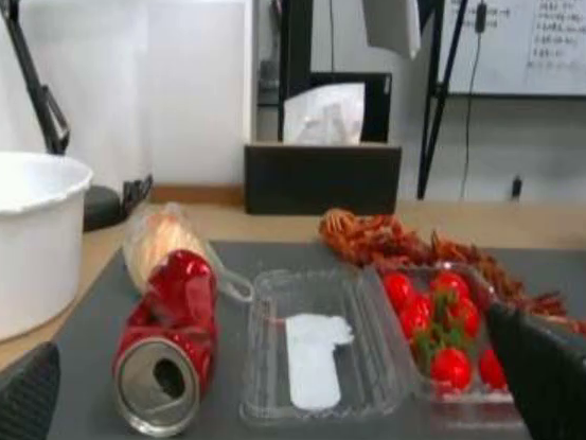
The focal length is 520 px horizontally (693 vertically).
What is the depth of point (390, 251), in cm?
57.5
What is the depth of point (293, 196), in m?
0.79
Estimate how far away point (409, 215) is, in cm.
79.1
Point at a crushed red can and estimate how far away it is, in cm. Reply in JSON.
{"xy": [164, 357], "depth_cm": 31.4}
